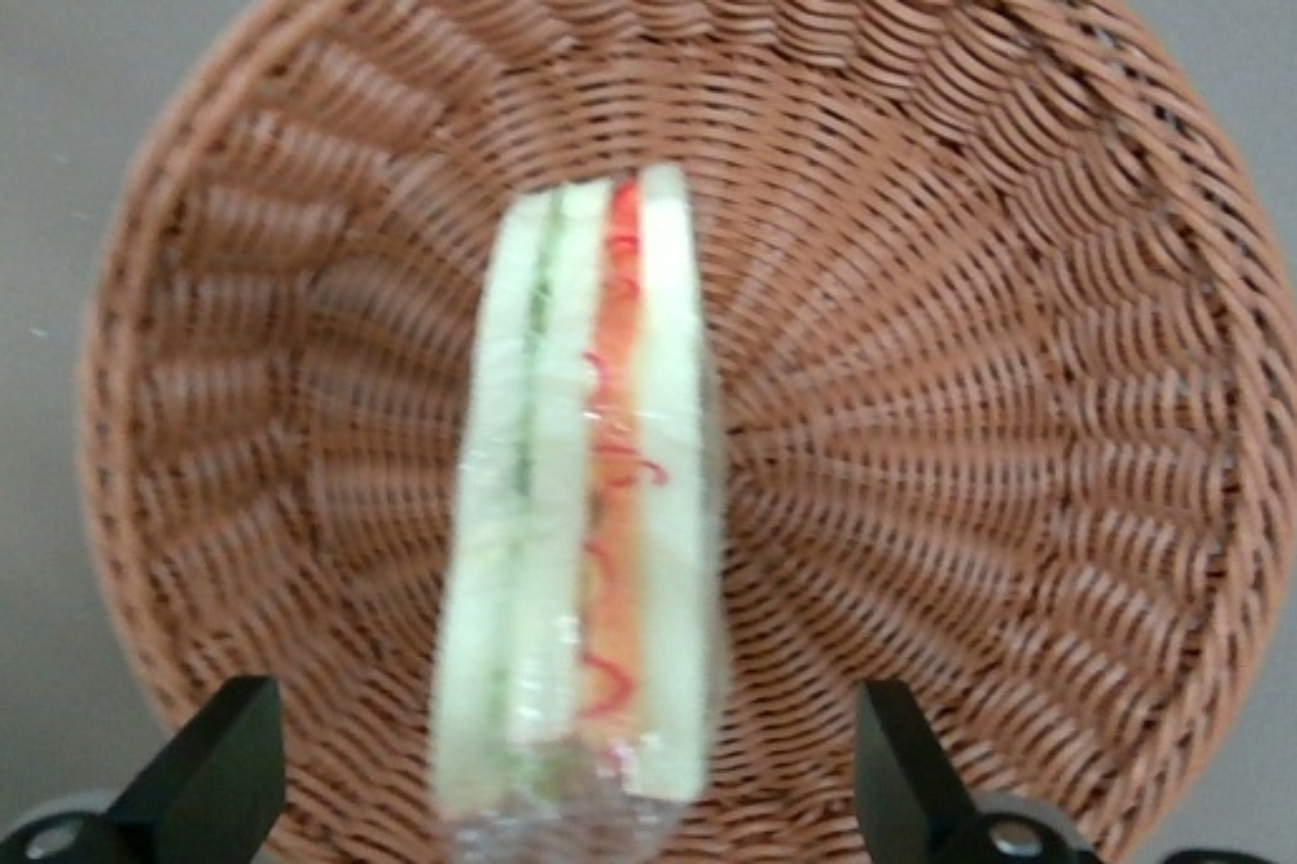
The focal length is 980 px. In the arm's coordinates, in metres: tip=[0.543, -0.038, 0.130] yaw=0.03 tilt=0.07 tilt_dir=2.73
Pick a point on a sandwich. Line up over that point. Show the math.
Sandwich: pixel (585, 520)
Where the gripper would land: (583, 670)
Gap right in the picture ≈ -0.001 m
Gap up in the picture ≈ 0.022 m
Picture right, in the arm's axes = (cos(yaw), sin(yaw)) = (cos(0.03), sin(0.03)) = (1.000, 0.030)
Picture up, in the arm's axes = (-sin(yaw), cos(yaw)) = (-0.030, 1.000)
Move = gap right × picture right + gap up × picture up = -0.001 × (1.000, 0.030) + 0.022 × (-0.030, 1.000) = (-0.002, 0.022) m
New position = tip + move = (0.543, -0.038) + (-0.002, 0.022) = (0.541, -0.016) m
Length of the move = √((-0.002)² + 0.022²) = 0.022 m
Already lined up (within 0.02 m)? 0.022 ≥ 0.02, so no
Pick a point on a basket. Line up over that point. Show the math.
Basket: pixel (1018, 396)
Where the gripper would land: (583, 670)
Gap right in the picture ≈ 0.105 m
Gap up in the picture ≈ 0.033 m
Picture right, in the arm's axes = (cos(yaw), sin(yaw)) = (cos(0.03), sin(0.03)) = (1.000, 0.030)
Picture up, in the arm's axes = (-sin(yaw), cos(yaw)) = (-0.030, 1.000)
Move = gap right × picture right + gap up × picture up = 0.105 × (1.000, 0.030) + 0.033 × (-0.030, 1.000) = (0.104, 0.036) m
New position = tip + move = (0.543, -0.038) + (0.104, 0.036) = (0.647, -0.002) m
Length of the move = √(0.104² + 0.036²) = 0.110 m
Already lined up (within 0.02 m)? 0.110 ≥ 0.02, so no
